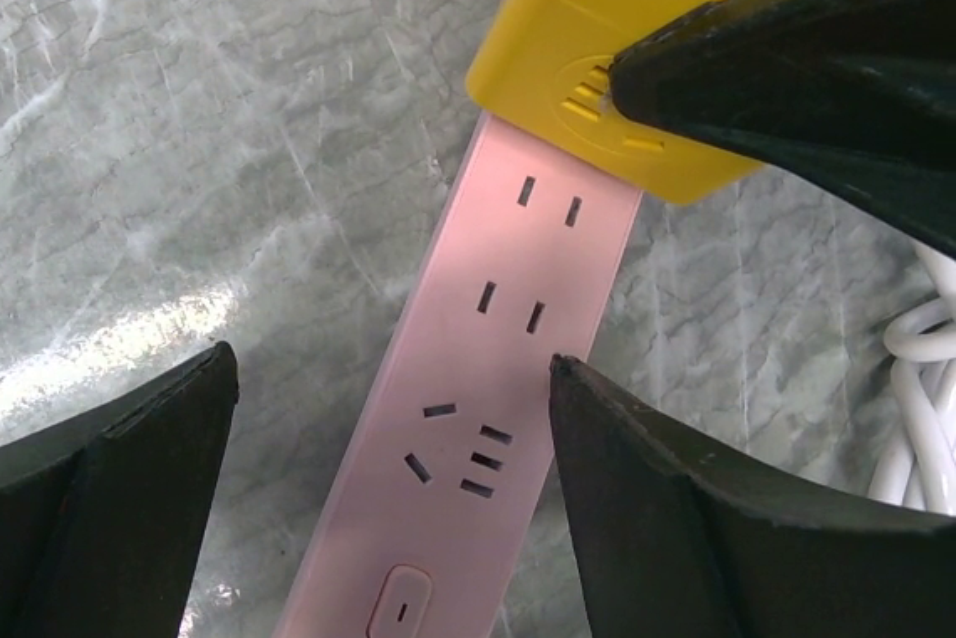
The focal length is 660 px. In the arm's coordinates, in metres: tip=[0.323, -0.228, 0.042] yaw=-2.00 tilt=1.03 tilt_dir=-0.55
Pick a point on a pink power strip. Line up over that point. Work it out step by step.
Pink power strip: at (453, 519)
Spot straight below the gripper: (391, 366)
Gap right in the picture ≈ 0.014 m
Gap up in the picture ≈ -0.033 m
Picture right, in the arm's axes = (cos(yaw), sin(yaw)) = (cos(-2.00), sin(-2.00)) = (-0.416, -0.909)
Picture up, in the arm's axes = (-sin(yaw), cos(yaw)) = (0.909, -0.416)
Move = gap right × picture right + gap up × picture up = 0.014 × (-0.416, -0.909) + (-0.033) × (0.909, -0.416) = (-0.036, 0.001) m
Goal = tip + move = (0.323, -0.228) + (-0.036, 0.001) = (0.287, -0.227) m
Length of the move = √((-0.036)² + 0.001²) = 0.036 m
Lined up to begin with (within 0.02 m)? 0.036 ≥ 0.02, so no
